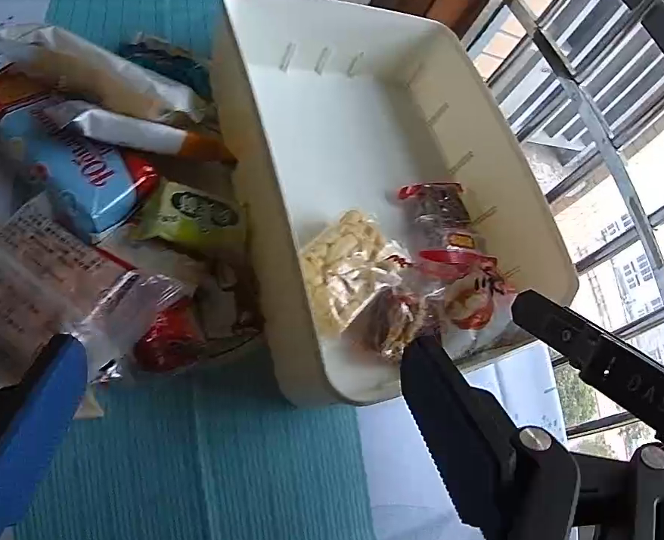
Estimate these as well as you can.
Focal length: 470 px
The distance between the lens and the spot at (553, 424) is 15.9 inches.
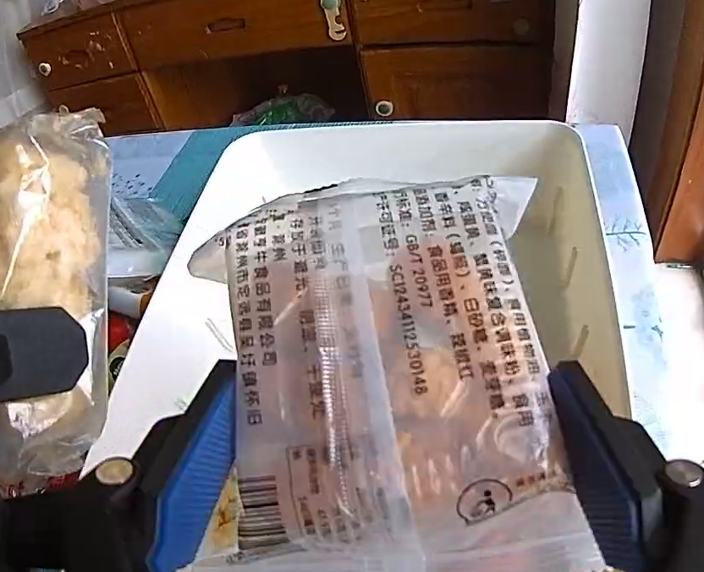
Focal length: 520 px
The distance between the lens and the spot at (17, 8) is 40.1 inches.
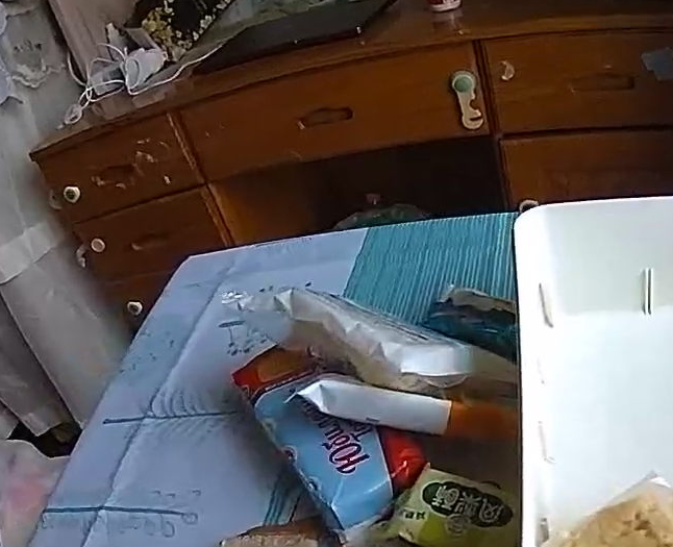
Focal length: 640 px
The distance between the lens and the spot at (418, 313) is 18.8 inches.
